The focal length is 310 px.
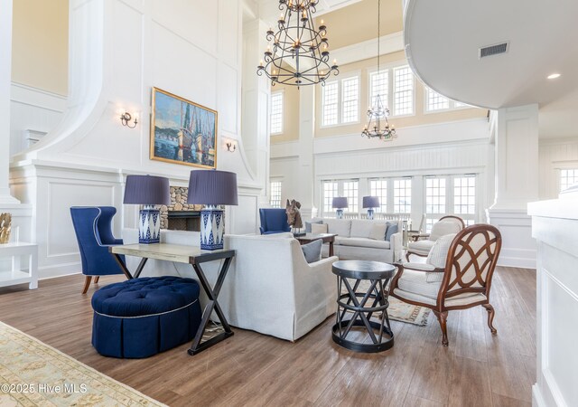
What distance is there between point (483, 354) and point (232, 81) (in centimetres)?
744

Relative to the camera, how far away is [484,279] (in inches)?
107

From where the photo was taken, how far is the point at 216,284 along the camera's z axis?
256 centimetres

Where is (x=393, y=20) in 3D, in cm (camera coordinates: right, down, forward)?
(318, -557, 938)

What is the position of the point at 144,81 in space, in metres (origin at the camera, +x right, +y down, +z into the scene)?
(-2.64, -2.23, 5.64)

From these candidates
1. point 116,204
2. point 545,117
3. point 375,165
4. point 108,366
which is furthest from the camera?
point 375,165

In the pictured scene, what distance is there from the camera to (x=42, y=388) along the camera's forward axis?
1.76m

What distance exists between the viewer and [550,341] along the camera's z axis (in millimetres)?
1306

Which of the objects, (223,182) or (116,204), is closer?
(223,182)

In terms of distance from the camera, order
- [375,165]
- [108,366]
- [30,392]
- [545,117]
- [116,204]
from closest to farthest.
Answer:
[30,392], [108,366], [116,204], [545,117], [375,165]

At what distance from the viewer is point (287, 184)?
1175 cm

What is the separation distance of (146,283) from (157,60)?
16.0 feet

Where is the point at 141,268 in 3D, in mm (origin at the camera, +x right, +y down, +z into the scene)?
(-1504, 658, 3133)

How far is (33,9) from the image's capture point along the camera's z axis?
20.1 ft

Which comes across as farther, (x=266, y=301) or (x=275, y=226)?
(x=275, y=226)

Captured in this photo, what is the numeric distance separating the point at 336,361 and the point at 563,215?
1683mm

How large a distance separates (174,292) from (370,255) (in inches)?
177

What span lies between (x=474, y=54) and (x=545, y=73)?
151cm

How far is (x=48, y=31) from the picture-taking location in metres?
6.32

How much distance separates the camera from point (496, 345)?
8.11 ft

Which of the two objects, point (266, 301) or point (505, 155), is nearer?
point (266, 301)

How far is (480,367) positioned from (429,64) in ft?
12.4

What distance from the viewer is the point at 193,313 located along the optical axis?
2514 mm
